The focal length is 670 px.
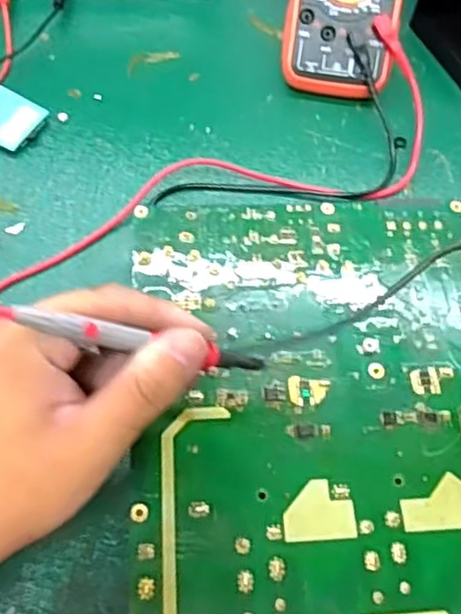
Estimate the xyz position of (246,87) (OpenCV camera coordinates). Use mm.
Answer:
(12, -162, 482)

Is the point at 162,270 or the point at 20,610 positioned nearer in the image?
the point at 20,610

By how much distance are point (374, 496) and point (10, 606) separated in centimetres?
17.5

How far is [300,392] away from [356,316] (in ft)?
0.175

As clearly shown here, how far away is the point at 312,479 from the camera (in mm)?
318

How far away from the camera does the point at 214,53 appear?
0.497 metres

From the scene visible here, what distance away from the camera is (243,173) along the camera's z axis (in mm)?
445

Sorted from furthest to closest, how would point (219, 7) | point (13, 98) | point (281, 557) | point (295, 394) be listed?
1. point (219, 7)
2. point (13, 98)
3. point (295, 394)
4. point (281, 557)

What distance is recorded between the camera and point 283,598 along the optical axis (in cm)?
29.5

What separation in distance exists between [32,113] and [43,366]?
10.26 inches

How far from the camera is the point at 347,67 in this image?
457 mm

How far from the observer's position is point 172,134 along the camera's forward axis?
0.457 metres

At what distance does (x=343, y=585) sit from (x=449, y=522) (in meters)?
0.057

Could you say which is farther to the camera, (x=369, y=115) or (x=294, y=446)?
(x=369, y=115)

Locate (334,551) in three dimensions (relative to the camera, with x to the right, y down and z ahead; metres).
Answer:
(0.046, 0.107, 0.304)

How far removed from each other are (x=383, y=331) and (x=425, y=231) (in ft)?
0.240

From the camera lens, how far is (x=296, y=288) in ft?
1.191

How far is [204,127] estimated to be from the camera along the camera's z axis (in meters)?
0.463

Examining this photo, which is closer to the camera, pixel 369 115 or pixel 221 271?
pixel 221 271

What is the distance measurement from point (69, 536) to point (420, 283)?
0.223m

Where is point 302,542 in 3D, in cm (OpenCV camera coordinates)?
(3.2, 10.3, 30.5)

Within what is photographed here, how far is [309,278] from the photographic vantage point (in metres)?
0.365

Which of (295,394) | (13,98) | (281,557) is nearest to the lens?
(281,557)
